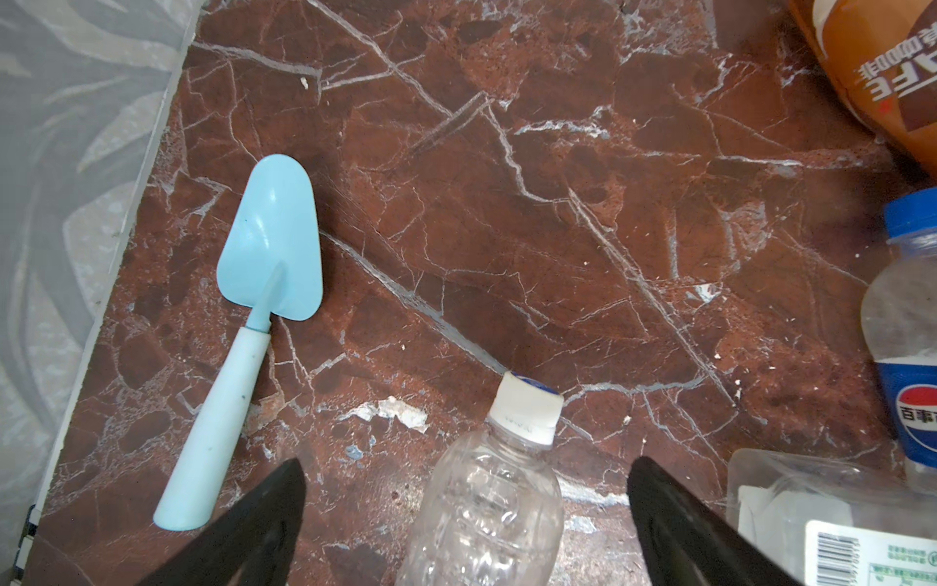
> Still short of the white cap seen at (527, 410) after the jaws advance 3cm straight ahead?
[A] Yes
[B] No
A
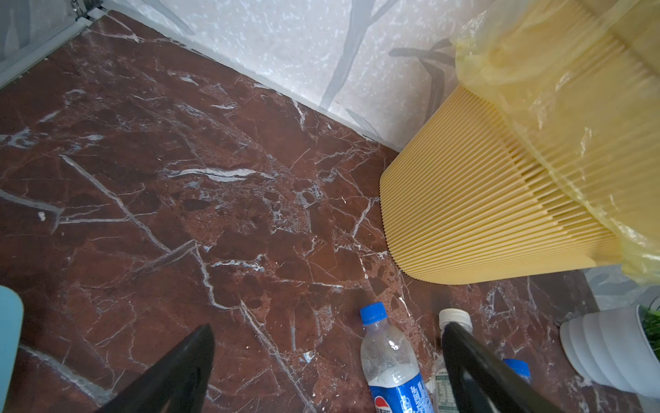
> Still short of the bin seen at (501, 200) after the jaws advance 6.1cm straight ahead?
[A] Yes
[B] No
A
